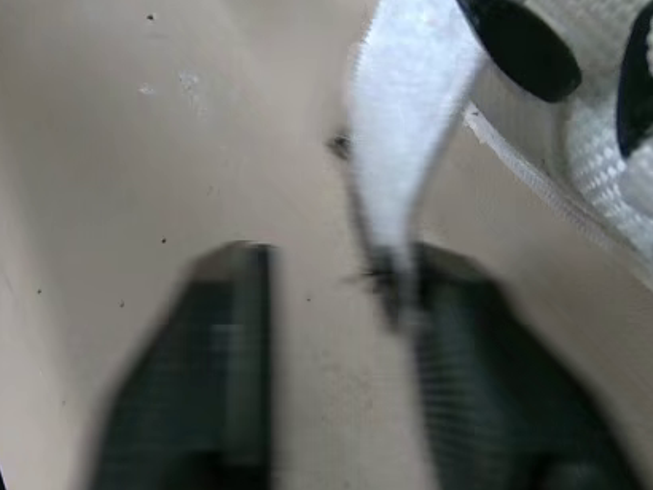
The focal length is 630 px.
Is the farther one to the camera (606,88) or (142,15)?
(142,15)

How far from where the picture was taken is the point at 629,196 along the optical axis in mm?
67

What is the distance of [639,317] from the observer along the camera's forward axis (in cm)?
10.1

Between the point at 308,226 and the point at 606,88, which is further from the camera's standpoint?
the point at 308,226

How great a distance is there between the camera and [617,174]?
0.229 feet

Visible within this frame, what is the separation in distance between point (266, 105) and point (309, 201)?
0.087 feet

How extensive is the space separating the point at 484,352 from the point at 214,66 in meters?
0.107

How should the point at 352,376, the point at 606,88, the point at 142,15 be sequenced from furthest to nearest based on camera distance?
1. the point at 142,15
2. the point at 352,376
3. the point at 606,88

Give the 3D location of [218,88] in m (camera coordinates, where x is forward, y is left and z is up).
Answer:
(0.149, 0.027, 0.039)

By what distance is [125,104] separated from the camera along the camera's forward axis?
6.49 inches

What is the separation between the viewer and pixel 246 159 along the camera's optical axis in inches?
5.64

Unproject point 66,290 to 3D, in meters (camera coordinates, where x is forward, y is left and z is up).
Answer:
(0.169, 0.073, -0.013)

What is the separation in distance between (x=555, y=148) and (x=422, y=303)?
0.025 meters

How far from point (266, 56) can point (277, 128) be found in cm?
1.8

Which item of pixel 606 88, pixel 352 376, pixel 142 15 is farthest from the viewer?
pixel 142 15

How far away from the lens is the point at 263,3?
14.5 centimetres

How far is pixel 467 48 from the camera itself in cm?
6.6

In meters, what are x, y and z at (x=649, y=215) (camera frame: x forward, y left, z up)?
(0.068, -0.034, 0.003)

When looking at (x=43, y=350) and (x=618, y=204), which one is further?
(x=43, y=350)

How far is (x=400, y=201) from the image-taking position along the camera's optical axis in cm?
8.3

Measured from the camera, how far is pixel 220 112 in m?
0.148

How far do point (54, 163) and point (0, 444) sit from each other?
0.276 feet

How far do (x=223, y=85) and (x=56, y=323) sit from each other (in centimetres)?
8.2
